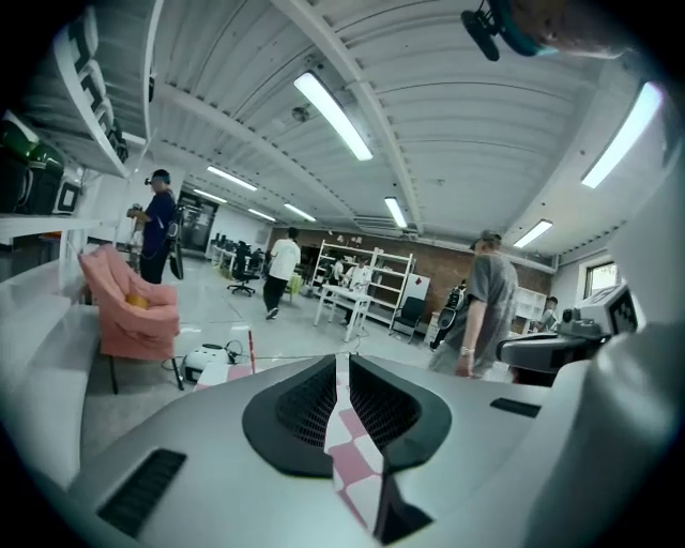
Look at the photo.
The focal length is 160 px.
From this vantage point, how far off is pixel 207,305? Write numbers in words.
Two hundred sixteen centimetres
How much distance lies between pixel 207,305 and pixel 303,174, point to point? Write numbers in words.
Three hundred three centimetres
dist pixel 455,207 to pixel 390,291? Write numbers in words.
Two hundred sixty-three centimetres
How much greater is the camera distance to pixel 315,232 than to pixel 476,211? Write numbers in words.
Three hundred thirty-four centimetres
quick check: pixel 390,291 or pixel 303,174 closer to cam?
Pixel 303,174
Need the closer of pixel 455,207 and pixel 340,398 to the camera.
Pixel 340,398
